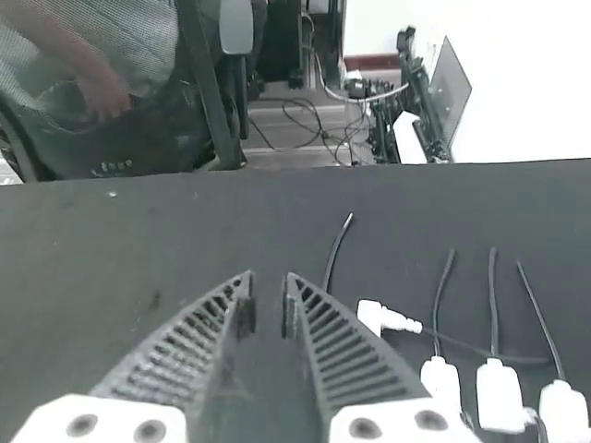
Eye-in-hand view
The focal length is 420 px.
depth at the loose plug located at (380, 317) - 0.385 metres.
depth at the spot at (530, 425) - 0.334 metres.
depth at the black table located at (138, 231) - 0.470 metres.
depth at the spot at (302, 221) - 0.461 metres.
depth at the spot at (156, 266) - 0.444 metres.
depth at the spot at (404, 158) - 1.091 metres.
the spot at (31, 362) observed depth - 0.389 metres.
